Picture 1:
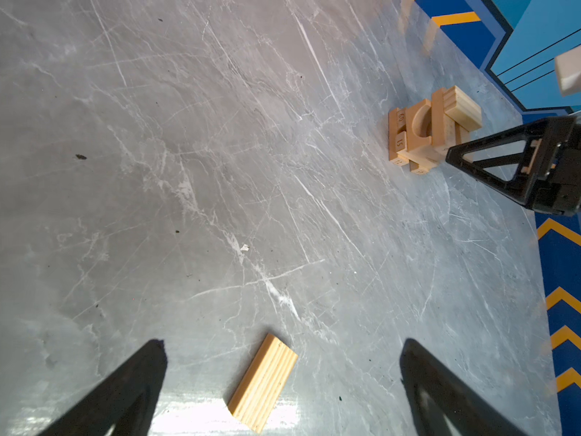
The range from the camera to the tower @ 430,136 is 0.303 m.
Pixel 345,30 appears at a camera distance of 0.346 m.
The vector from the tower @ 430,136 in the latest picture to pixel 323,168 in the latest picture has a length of 0.139 m.
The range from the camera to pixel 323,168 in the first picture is 0.286 m.
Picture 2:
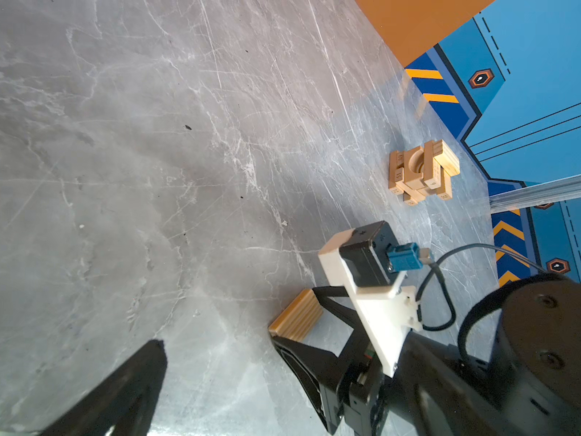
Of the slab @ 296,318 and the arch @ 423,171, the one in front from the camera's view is the slab.
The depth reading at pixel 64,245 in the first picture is 0.159 m.
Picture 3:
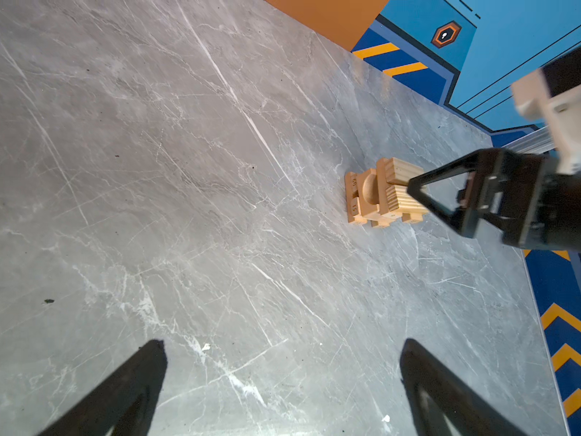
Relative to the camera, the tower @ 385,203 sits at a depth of 0.320 m.
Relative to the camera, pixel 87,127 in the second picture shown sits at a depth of 0.185 m.
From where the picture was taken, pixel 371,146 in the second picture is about 0.434 m away.
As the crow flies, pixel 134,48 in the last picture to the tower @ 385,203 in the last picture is 0.359 m.
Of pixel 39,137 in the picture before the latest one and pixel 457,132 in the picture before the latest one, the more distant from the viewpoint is pixel 457,132 in the picture before the latest one.
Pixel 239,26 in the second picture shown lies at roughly 0.300 m from the camera.
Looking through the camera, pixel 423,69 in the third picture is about 0.523 m away.
